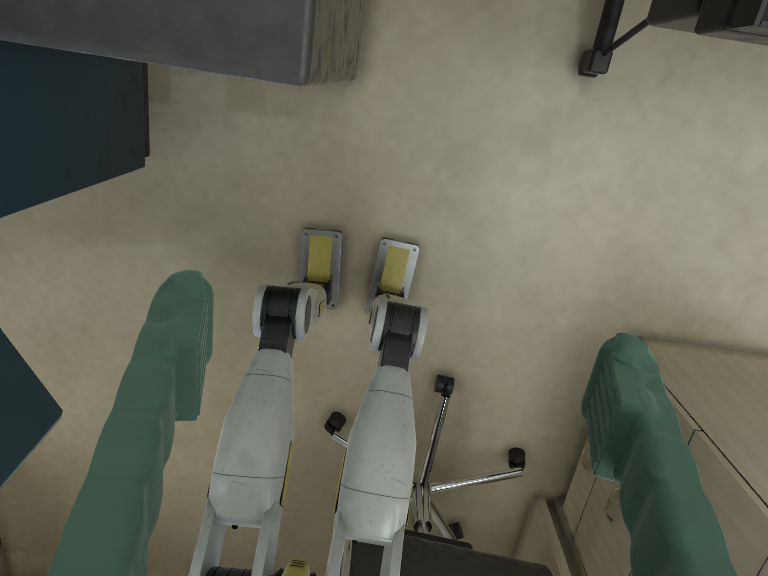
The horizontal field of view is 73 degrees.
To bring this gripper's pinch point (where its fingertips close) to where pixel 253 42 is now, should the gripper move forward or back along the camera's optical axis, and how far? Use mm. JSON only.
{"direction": "forward", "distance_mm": 404}

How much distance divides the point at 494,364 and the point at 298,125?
851 millimetres

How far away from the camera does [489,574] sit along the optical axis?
3.448 ft

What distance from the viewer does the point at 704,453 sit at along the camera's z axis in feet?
3.363

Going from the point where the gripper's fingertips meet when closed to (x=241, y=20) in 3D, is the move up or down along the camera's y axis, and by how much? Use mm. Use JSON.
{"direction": "up", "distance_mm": 311}

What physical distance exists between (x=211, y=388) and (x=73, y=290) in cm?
47.4

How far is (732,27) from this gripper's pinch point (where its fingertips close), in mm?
533

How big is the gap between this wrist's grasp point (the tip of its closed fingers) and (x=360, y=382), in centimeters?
140.8

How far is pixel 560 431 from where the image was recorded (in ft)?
5.253

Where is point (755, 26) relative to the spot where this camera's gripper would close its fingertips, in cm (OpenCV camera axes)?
(33.0, -25.6, 29.8)

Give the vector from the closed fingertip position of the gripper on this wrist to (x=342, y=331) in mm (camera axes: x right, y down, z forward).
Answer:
(-125, 106, 1319)

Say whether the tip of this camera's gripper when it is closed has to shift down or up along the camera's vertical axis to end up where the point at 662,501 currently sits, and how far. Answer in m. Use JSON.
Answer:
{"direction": "down", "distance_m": 0.025}

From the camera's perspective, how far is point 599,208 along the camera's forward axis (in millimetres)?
1340

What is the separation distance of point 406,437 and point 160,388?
0.693m

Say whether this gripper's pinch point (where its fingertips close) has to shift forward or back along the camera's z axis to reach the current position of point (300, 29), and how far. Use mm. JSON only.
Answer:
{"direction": "forward", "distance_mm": 398}

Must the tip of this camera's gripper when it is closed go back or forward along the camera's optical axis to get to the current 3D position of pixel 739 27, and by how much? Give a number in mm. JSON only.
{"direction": "forward", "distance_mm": 315}

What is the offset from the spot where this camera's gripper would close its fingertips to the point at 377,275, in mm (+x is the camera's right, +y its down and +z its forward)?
(-24, -52, 1226)

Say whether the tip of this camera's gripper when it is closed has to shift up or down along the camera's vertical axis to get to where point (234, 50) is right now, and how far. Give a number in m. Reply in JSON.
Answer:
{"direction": "up", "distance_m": 0.284}

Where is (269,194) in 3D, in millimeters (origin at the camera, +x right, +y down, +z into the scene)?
(-296, -242, 1353)

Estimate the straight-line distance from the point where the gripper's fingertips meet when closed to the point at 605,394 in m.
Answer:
0.064
